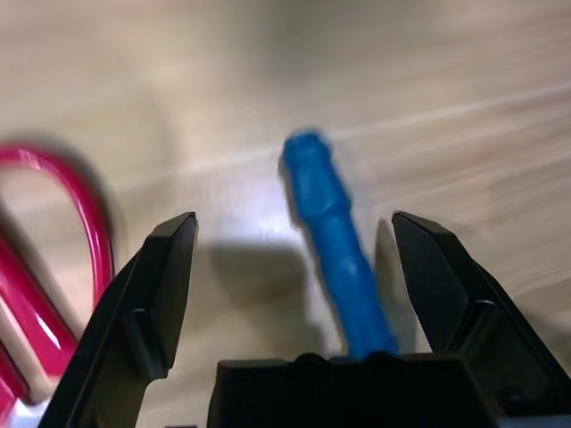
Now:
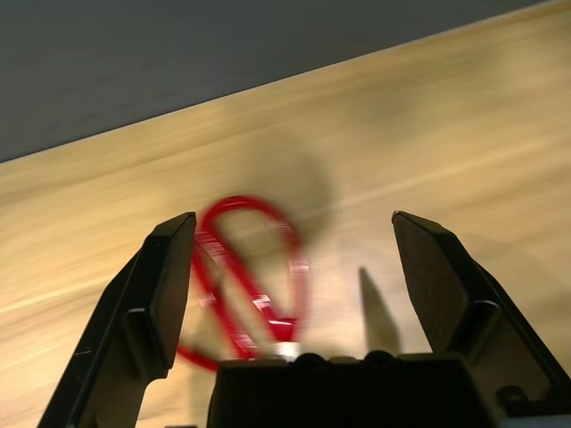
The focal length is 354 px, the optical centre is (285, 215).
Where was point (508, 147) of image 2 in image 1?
[394, 76]
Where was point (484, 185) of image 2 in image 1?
[357, 124]
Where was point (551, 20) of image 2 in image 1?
out of view
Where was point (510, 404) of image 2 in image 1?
on the gripper
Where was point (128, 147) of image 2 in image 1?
out of view
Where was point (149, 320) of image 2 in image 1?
on the gripper
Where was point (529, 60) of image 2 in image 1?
out of view
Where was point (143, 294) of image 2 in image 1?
on the gripper
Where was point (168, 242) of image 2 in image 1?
on the gripper
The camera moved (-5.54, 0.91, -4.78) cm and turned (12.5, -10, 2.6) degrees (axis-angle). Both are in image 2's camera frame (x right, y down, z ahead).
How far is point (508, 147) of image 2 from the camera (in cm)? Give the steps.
Match in image 1: (394, 76)
Lens distortion: small
Without the rotation = (394, 76) rotated by (-12.5, 10, -2.6) degrees = (452, 147)
Parallax in x = 452 - 508 = -56 px
Pixels from centre = 452 - 285 = 167 px
Depth = (focal length · move right - pixels from centre · move ahead) / parallax = (354 · (-5.54) - 167 · (-4.78)) / (-56) = (-1961.16 - (-798.26)) / (-56) = -1162.9 / (-56) = 20.8 cm
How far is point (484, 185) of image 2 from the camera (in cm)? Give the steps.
Match in image 1: (357, 124)
Lens distortion: small
Without the rotation = (357, 124) rotated by (-12.5, 10, -2.6) degrees = (418, 196)
Parallax in x = 418 - 484 = -66 px
Pixels from centre = 418 - 285 = 133 px
Depth = (focal length · move right - pixels from centre · move ahead) / parallax = (354 · (-5.54) - 133 · (-4.78)) / (-66) = (-1961.16 - (-635.74)) / (-66) = -1325.42 / (-66) = 20.1 cm
